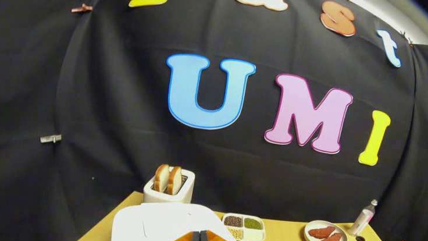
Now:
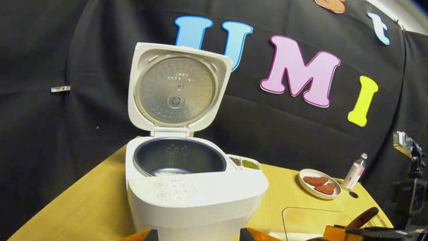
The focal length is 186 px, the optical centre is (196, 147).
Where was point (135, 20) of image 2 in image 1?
[124, 58]
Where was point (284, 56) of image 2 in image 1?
[292, 99]
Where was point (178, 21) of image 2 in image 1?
[171, 61]
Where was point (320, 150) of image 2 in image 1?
[328, 198]
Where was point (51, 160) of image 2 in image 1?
[47, 209]
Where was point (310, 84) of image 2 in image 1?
[320, 129]
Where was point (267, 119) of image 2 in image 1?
[272, 172]
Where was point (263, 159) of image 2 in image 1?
[267, 214]
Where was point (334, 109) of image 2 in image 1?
[345, 153]
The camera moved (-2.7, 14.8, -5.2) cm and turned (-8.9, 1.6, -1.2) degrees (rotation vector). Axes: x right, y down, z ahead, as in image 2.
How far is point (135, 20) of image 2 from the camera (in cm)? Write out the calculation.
Same point in image 1: (124, 58)
Lens distortion: too large to triangulate
Estimated depth ≈ 62.6 cm
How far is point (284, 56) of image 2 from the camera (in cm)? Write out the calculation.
Same point in image 1: (292, 99)
Lens distortion: too large to triangulate
Estimated depth ≈ 62.6 cm
